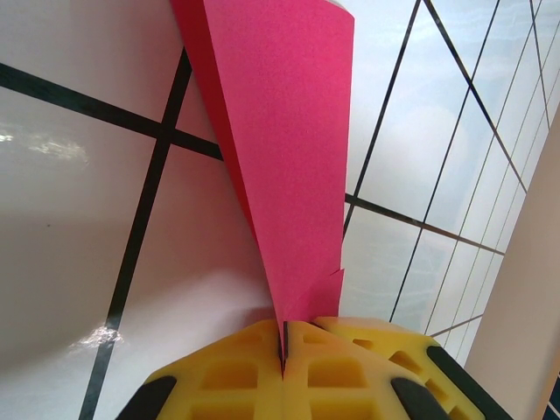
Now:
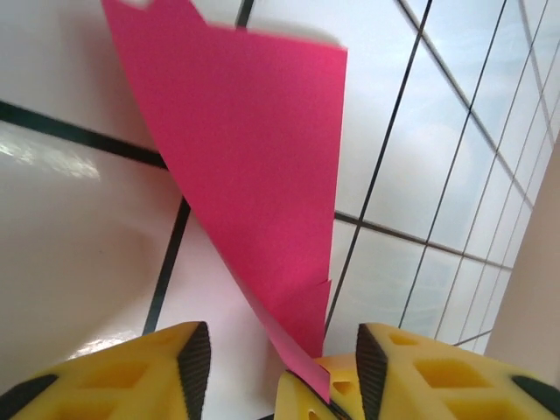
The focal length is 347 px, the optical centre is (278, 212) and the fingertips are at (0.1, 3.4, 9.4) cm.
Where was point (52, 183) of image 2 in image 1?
out of view
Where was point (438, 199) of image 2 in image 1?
[435, 180]
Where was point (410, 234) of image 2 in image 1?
[406, 215]
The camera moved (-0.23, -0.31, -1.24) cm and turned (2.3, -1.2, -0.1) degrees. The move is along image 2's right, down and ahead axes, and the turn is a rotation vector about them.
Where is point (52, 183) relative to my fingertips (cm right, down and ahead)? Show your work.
Same point in image 1: out of view, so can't triangulate
Estimated depth ≈ 7.8 cm
Right of the camera = (x - centre x) * depth / focal length = (52 - 278) * 7.8 / 347 = -5.1 cm
Down from the camera = (y - centre y) * depth / focal length = (183 - 212) * 7.8 / 347 = -0.7 cm
Offset = (right, down, depth) - fingertips = (-5.1, -0.7, 7.8) - (0.1, 3.4, 9.4) = (-5.2, -4.1, -1.6) cm
Would closing now pinch that exact spot? no
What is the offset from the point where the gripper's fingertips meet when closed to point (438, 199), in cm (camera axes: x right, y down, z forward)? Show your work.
Same point in image 1: (435, 180)
Lens distortion: small
With the camera's turn undone = (435, 180) rotated by (-2.3, 1.2, 0.1) degrees = (443, 194)
Shift in x = 443 - 438 = 5 px, too small to triangulate
Estimated depth ≈ 24.4 cm
Right of the camera = (x - centre x) * depth / focal length = (438 - 278) * 24.4 / 347 = 11.3 cm
Down from the camera = (y - centre y) * depth / focal length = (199 - 212) * 24.4 / 347 = -0.9 cm
Offset = (right, down, depth) - fingertips = (11.3, -0.9, 24.4) - (0.1, 3.4, 9.4) = (11.2, -4.3, 15.0) cm
Would closing now pinch that exact spot? no
